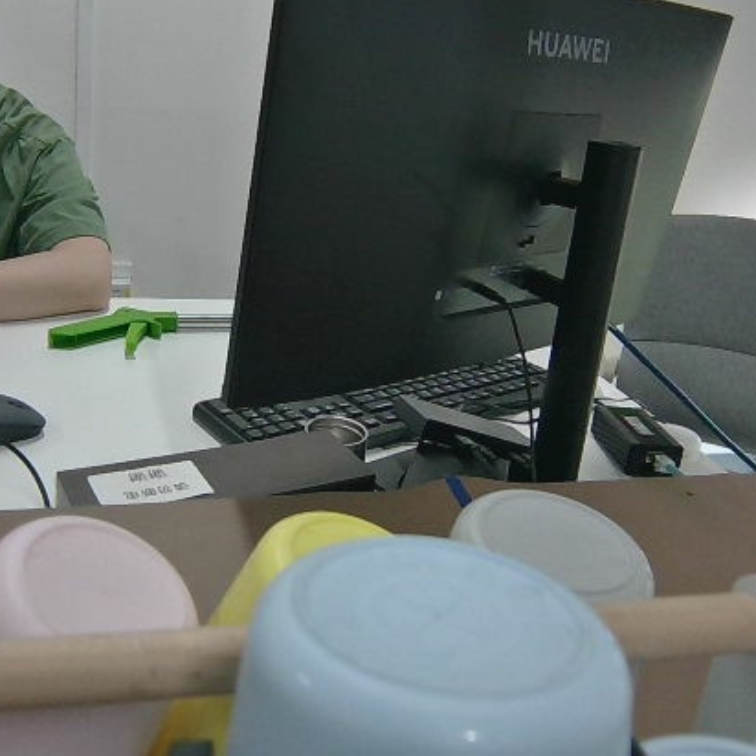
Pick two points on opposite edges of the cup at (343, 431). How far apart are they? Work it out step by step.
Actual size ≈ 5.5 cm
Edge pixels: (313, 416), (365, 443)
Apparent size = √((365 - 313)² + (443 - 416)²) = 59 px
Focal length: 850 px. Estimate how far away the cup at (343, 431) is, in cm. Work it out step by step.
Depth = focal length × actual size / apparent size = 850 × 5.5 / 59 = 79.2 cm
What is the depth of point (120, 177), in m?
2.325
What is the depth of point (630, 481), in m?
0.616
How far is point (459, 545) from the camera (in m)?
0.168
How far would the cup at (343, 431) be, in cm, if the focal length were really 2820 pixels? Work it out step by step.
Depth = focal length × actual size / apparent size = 2820 × 5.5 / 59 = 262.9 cm
